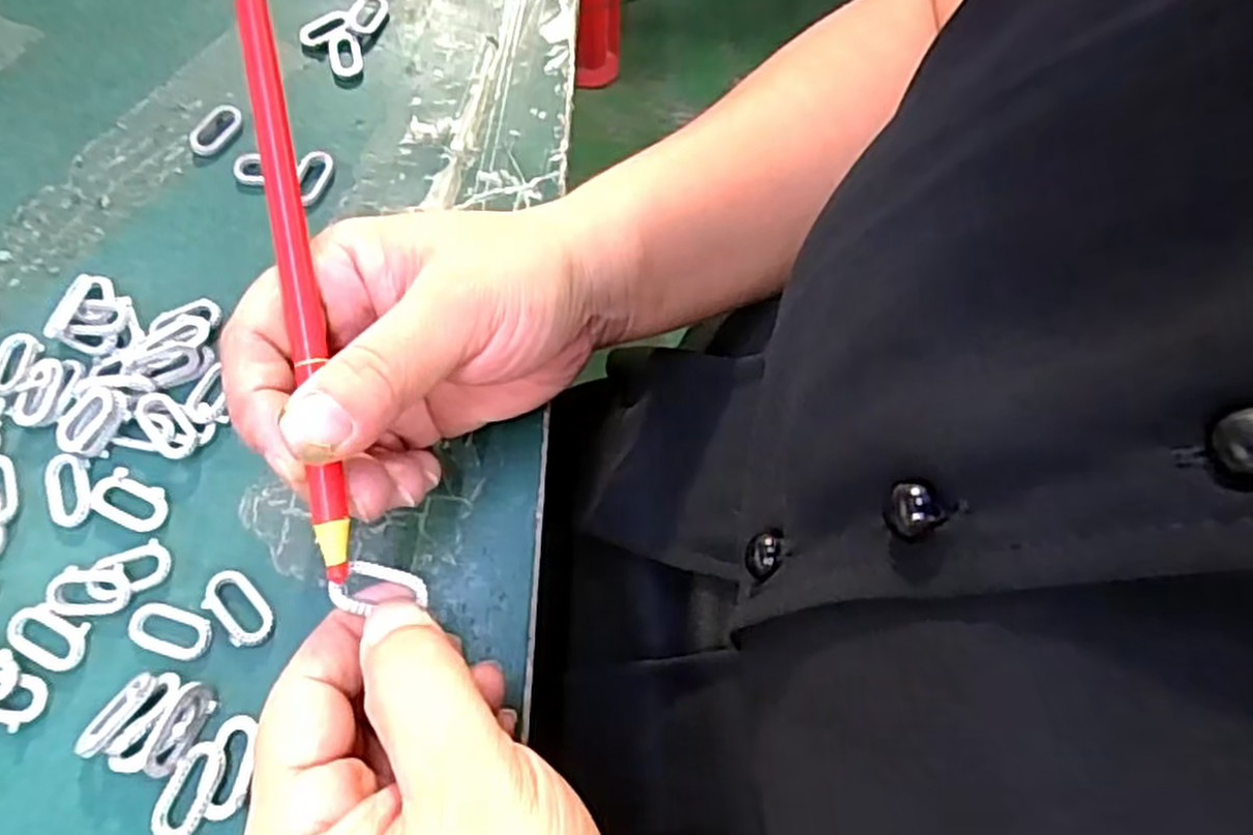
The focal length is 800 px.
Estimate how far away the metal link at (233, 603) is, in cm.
23.9
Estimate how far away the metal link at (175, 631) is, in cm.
23.6
